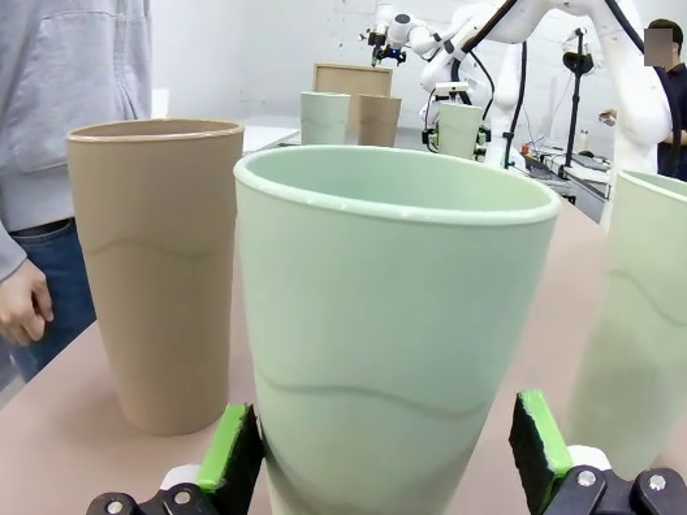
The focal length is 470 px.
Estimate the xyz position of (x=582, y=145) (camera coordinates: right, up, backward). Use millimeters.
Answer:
(1630, 776, -2899)

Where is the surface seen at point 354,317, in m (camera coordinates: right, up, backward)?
(0.002, -0.012, -0.097)

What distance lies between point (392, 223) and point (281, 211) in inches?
0.90

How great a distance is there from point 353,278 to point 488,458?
19.6cm

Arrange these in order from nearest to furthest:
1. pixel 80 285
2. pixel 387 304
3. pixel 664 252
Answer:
pixel 387 304 → pixel 664 252 → pixel 80 285

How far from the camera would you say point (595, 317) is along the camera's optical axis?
0.757 ft

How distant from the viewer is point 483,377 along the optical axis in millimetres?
112

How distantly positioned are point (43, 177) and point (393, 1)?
345.5 cm

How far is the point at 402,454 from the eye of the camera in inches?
4.50

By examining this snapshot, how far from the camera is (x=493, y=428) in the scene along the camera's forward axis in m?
0.26

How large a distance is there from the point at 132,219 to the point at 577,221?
2.479ft

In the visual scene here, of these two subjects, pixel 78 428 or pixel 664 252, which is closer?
pixel 664 252

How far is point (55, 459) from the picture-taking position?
201 millimetres

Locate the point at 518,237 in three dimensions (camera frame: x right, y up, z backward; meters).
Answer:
(0.037, 0.004, -0.094)

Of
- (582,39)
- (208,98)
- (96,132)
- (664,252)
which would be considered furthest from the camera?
(208,98)

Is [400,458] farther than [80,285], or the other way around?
[80,285]

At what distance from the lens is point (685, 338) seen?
0.588 feet

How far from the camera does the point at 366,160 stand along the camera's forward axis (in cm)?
16.0

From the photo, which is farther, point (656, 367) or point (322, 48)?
point (322, 48)

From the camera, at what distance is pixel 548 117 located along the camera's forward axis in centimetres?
291.4

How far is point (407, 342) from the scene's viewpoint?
9.9 centimetres

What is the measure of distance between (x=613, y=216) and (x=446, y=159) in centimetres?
11.1

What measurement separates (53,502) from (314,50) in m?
3.71
